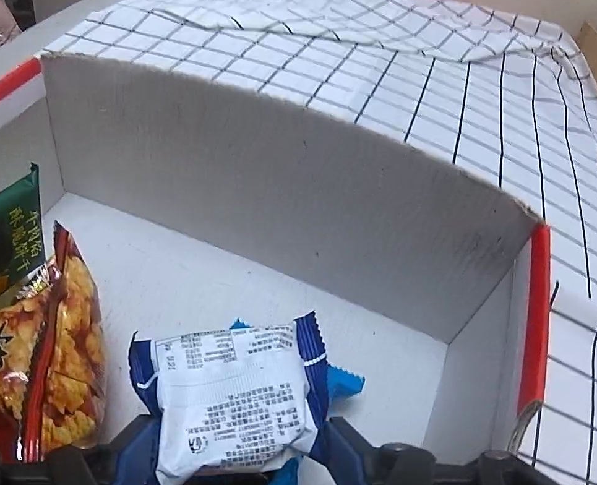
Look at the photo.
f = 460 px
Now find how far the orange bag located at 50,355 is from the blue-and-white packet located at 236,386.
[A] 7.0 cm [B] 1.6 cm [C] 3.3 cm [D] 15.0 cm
A
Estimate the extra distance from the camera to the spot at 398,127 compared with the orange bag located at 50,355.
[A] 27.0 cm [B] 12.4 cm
A
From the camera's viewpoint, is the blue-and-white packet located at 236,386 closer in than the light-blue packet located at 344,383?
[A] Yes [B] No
A
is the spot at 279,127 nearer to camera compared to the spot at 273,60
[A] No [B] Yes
B
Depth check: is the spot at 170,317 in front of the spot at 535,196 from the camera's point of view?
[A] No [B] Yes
B
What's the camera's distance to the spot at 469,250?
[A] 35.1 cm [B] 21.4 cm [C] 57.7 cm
B
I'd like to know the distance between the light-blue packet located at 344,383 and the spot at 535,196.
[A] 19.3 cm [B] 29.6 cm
B
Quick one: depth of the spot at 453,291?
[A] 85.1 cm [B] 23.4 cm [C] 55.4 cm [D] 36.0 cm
B
